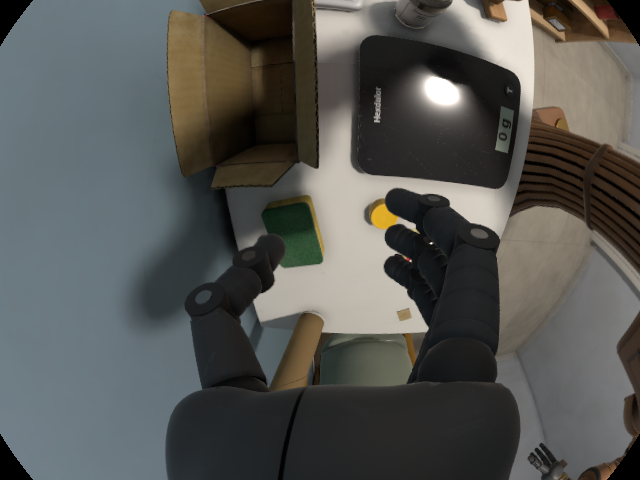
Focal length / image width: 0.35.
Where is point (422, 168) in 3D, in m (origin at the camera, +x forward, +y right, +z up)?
(0.244, 0.124, 0.086)

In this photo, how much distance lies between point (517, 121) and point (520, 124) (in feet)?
0.098

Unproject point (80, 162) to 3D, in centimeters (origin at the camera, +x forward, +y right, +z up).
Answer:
(8.6, -16.8, 5.4)

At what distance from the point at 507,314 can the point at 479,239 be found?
2.236 metres

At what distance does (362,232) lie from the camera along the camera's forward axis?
1.049 feet

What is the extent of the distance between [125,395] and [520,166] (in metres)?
0.549

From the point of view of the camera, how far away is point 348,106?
0.753 ft

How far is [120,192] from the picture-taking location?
132mm

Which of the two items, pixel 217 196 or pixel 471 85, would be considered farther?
pixel 217 196

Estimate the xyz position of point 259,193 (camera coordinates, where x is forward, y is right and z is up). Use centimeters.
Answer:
(30.0, -8.4, 6.4)

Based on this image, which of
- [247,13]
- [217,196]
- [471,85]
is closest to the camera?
[247,13]

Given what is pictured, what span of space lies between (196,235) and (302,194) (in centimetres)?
14.9

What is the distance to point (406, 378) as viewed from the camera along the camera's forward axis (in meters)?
0.691

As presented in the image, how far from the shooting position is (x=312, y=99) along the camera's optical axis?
0.381ft

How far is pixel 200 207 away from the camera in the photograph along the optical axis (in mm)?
262

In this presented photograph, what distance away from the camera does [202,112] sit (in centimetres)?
14.1

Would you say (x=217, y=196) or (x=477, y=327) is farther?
(x=217, y=196)

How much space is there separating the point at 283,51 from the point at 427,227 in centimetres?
24.9

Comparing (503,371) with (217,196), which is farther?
(503,371)

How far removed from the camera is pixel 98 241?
112 millimetres

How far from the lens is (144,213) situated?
16.4 cm

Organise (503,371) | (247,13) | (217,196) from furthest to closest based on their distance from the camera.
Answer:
(503,371) → (217,196) → (247,13)

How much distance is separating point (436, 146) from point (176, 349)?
1.264ft
